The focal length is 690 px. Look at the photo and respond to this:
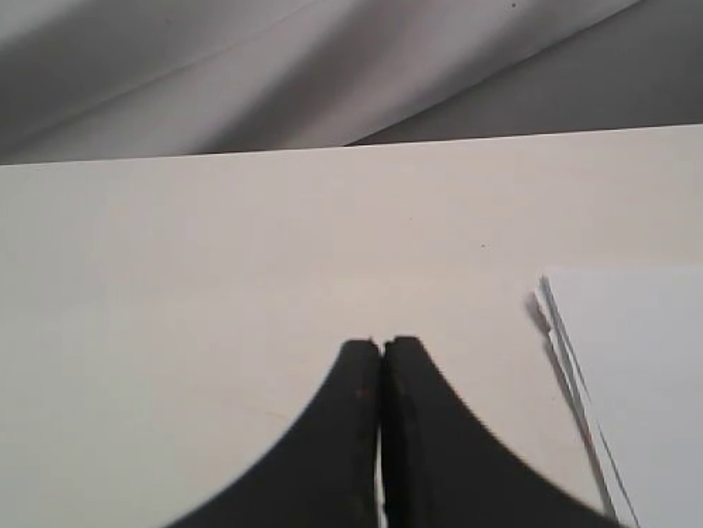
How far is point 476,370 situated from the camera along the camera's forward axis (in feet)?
1.288

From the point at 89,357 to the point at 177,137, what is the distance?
0.555 m

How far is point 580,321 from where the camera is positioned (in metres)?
0.418

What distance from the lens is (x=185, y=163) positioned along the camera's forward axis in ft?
2.191

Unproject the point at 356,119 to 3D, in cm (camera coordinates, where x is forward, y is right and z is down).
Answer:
(92.1, 0.7, -19.4)

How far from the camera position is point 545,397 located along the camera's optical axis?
37.0cm

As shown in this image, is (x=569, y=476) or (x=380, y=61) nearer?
(x=569, y=476)

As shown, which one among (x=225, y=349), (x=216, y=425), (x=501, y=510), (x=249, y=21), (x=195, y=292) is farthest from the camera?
(x=249, y=21)

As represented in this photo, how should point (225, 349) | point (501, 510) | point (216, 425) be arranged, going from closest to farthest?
point (501, 510), point (216, 425), point (225, 349)

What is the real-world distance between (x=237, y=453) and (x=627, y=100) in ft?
2.488

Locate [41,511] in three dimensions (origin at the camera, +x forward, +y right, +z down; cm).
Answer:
(34.0, -14.5, 11.5)

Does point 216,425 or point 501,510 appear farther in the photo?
point 216,425

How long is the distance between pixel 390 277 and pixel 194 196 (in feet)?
0.714

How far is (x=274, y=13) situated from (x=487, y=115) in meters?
0.306

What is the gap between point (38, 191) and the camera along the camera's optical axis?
0.639m

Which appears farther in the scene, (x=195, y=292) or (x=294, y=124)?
(x=294, y=124)

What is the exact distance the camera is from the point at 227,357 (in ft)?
1.379

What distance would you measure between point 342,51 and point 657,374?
24.17 inches

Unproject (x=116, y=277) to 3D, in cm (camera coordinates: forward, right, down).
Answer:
(50.6, -16.7, 0.9)

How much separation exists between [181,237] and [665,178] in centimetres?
39.6

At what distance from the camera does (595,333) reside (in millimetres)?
408

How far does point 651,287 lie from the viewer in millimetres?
444

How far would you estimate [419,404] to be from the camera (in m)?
0.093
